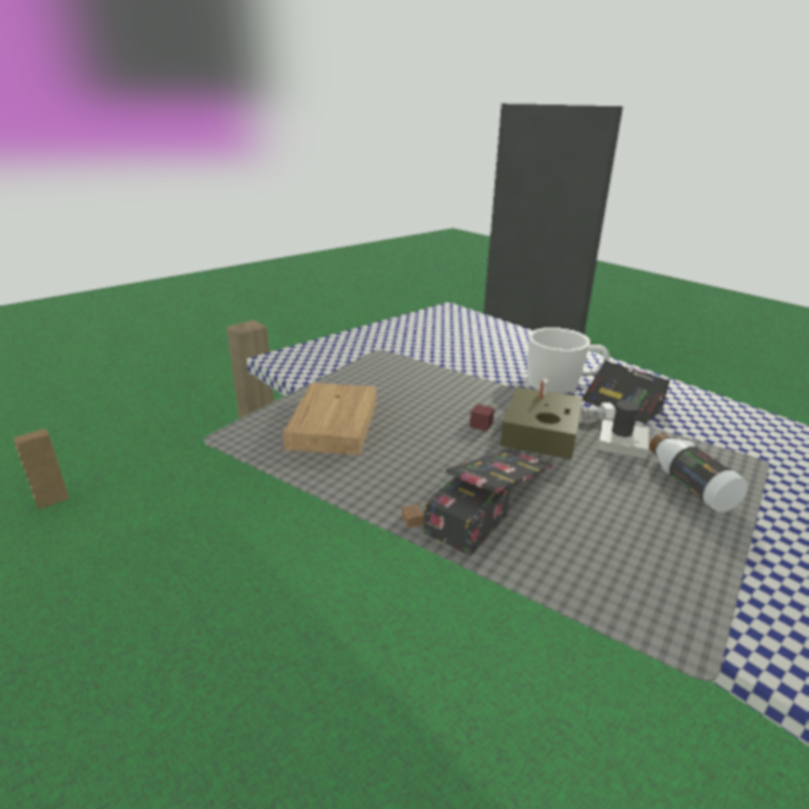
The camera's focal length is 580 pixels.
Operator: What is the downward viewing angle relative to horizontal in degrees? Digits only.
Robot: 28
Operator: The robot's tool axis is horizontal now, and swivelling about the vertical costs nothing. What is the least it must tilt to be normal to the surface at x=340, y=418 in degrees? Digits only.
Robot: 90
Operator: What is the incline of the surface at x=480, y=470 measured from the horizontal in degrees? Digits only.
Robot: 19
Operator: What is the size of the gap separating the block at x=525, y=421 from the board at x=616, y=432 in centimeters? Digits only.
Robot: 3
